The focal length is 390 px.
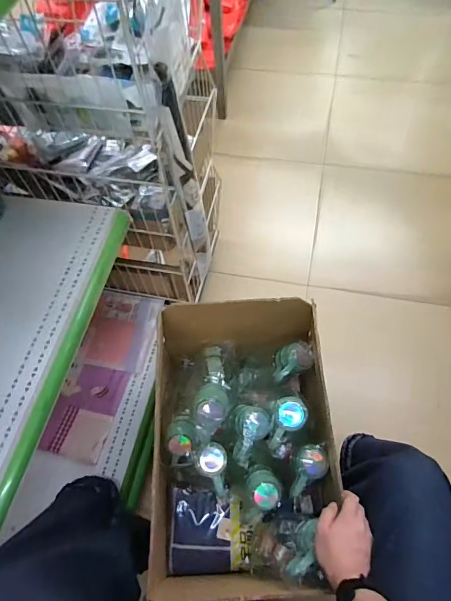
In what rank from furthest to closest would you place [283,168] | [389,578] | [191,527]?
[283,168]
[191,527]
[389,578]

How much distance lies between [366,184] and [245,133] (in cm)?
57.4

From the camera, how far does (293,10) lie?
2.159m

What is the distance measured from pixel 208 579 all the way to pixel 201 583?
20 millimetres

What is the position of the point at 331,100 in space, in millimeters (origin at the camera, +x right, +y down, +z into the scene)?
(473, -890, 1810)

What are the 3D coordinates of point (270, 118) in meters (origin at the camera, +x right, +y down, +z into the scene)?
(0.201, -0.805, 1.800)

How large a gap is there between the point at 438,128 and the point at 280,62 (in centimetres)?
80.9

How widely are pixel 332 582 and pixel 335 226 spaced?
1200mm

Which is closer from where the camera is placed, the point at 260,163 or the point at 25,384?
the point at 25,384

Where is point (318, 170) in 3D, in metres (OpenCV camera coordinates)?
(0.374, -0.517, 1.599)

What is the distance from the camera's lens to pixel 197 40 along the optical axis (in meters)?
0.829

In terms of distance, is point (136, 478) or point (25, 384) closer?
point (25, 384)

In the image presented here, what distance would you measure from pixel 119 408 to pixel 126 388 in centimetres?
5.4

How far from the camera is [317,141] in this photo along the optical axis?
1.682 meters

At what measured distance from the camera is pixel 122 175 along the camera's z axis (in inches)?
40.07

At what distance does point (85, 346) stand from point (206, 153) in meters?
0.609

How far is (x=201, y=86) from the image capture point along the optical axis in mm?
939

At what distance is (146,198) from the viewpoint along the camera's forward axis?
0.987 meters

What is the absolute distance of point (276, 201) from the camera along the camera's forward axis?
153.6cm

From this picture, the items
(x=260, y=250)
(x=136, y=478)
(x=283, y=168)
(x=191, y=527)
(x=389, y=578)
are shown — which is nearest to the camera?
(x=389, y=578)

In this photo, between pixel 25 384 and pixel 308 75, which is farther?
pixel 308 75

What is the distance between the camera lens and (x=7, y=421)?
584 millimetres

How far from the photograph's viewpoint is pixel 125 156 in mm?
1059
